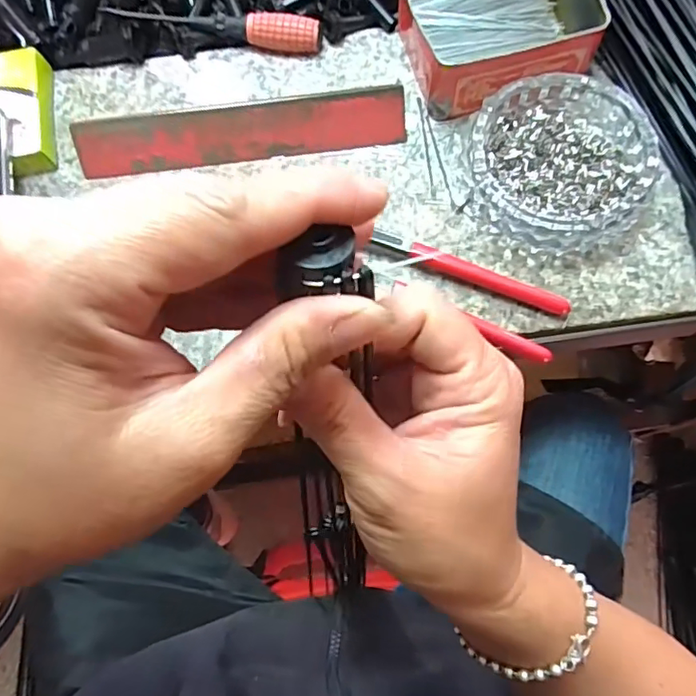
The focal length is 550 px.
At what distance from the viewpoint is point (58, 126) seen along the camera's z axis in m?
0.425

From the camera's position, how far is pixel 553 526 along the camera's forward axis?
45.2 cm

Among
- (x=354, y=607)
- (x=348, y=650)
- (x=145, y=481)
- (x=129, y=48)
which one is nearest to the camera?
(x=145, y=481)

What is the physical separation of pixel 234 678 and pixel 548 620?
180mm

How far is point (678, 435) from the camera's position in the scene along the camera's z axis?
45.32 inches

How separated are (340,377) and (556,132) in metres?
0.311

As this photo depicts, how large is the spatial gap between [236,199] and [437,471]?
9.7 cm

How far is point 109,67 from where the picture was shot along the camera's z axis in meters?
0.441

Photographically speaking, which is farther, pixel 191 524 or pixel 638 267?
pixel 191 524

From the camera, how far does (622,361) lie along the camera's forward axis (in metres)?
1.099

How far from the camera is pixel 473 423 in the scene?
0.169 meters

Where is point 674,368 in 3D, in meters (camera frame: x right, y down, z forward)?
(0.609, 0.041, 1.031)

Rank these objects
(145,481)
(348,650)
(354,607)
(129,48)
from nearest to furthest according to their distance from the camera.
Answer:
(145,481)
(348,650)
(354,607)
(129,48)

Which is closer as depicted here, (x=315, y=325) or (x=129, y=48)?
(x=315, y=325)

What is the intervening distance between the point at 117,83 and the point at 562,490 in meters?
0.482

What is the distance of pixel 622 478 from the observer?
0.468 meters

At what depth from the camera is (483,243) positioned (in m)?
0.381

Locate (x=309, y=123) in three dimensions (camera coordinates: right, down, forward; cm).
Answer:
(-2.7, -15.8, 40.1)

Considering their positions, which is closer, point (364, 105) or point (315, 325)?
point (315, 325)

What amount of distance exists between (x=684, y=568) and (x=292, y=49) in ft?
3.592

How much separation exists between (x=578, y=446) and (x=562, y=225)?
0.206m

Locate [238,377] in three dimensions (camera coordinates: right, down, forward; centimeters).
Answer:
(-2.5, 0.7, 12.4)

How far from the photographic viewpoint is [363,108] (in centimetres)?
40.0
